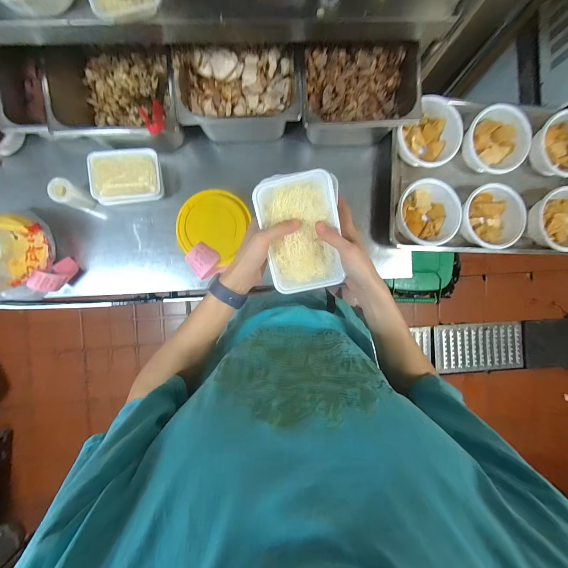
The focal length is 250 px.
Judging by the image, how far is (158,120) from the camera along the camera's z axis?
19.69 inches

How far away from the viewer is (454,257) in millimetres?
1065

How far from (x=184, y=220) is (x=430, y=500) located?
1.894ft

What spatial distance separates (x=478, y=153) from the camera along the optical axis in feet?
2.351

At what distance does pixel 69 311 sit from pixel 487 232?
1.975 meters

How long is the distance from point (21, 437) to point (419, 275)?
7.755ft

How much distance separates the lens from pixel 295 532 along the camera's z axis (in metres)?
0.166

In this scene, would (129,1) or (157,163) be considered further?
(157,163)

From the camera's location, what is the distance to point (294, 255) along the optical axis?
391 mm

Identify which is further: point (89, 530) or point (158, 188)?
point (158, 188)

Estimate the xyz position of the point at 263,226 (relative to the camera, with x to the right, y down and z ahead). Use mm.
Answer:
(-30, -85, 374)

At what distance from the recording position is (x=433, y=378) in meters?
0.391

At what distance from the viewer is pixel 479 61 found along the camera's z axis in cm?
87.2

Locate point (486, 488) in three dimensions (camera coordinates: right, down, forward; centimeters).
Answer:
(16.2, 16.2, 20.3)

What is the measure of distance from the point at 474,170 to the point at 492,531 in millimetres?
839

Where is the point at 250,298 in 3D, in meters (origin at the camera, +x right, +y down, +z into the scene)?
(-0.082, 0.035, 0.617)

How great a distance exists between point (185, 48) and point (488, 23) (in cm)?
96.5

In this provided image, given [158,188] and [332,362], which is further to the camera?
[158,188]

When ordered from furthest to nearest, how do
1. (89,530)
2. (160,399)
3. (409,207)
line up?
(409,207) > (160,399) > (89,530)

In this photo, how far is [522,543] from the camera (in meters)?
0.170

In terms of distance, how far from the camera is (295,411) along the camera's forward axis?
0.808 ft

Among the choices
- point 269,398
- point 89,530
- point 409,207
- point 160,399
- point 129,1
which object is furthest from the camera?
point 409,207

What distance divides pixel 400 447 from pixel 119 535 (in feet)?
0.720
